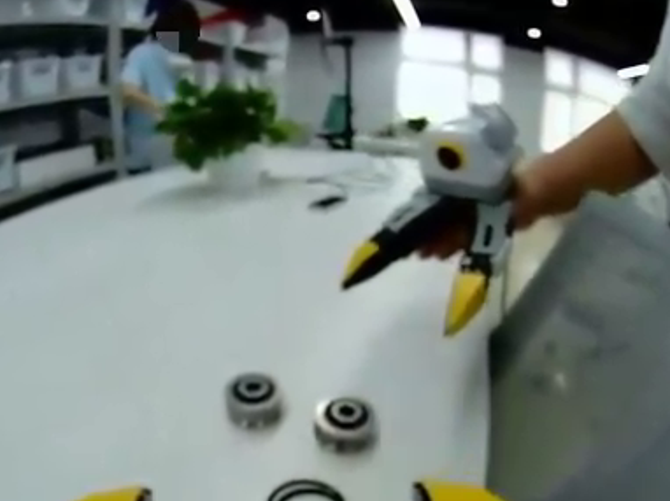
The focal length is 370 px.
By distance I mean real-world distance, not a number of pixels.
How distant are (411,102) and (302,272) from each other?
4.643 metres

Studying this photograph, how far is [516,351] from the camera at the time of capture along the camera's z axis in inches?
13.16

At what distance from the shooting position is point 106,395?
0.767 feet

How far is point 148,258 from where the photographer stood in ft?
1.639

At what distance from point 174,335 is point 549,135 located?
5.084 meters

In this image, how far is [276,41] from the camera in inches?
161.07

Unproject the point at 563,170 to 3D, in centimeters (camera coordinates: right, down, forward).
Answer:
(24.3, -9.4, 33.6)

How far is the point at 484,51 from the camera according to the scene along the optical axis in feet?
13.482

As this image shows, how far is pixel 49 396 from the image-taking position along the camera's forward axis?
8.60 inches

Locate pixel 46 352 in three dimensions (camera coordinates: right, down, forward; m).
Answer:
(-0.276, 0.089, 0.270)

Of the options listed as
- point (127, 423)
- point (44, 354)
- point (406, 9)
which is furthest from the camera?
point (406, 9)

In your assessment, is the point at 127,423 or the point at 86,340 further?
the point at 86,340

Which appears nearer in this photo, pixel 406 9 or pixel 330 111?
pixel 330 111

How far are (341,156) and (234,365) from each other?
154.4cm

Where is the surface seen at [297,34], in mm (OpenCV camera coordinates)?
(-393, -3103, 4645)

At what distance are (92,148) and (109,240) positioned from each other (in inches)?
88.21

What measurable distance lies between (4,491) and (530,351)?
1.464 feet

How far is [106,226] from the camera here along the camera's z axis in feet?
2.157

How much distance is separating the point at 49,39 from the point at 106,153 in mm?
1042

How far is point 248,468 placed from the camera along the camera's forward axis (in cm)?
19.4

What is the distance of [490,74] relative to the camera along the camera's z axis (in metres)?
4.168

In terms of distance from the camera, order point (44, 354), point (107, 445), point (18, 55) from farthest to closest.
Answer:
1. point (18, 55)
2. point (44, 354)
3. point (107, 445)

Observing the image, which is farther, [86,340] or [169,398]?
[86,340]
